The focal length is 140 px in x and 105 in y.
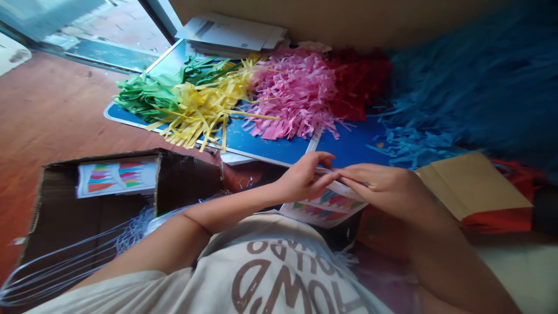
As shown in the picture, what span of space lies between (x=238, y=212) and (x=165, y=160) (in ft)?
1.251

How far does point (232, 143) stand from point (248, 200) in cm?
21.4

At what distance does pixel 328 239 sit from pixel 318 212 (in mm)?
135

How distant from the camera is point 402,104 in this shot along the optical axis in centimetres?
39.2

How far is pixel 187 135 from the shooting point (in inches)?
14.24

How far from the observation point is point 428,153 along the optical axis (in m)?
0.367

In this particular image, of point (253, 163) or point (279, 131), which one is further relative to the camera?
point (253, 163)

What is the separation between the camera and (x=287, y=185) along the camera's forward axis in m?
0.215

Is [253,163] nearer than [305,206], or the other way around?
[305,206]

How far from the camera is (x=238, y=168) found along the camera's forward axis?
2.871 ft

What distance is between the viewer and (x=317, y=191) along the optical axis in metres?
0.216

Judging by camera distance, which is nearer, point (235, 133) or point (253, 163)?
point (235, 133)

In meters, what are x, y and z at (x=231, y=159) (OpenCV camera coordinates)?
(-0.309, 0.017, 0.829)

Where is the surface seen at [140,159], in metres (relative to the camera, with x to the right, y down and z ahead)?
(-0.470, 0.013, 0.454)

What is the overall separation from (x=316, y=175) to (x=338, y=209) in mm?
125

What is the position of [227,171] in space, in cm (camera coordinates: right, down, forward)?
(-34.9, 11.9, 87.0)

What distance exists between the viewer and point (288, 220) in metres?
0.358

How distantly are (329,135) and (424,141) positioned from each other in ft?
0.862

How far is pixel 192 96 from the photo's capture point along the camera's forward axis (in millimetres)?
354

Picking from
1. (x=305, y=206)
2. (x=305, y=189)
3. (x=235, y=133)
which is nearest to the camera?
(x=305, y=189)

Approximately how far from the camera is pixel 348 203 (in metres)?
0.261

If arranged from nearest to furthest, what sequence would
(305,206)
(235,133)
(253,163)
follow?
(305,206) < (235,133) < (253,163)

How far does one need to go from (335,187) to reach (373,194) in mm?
58
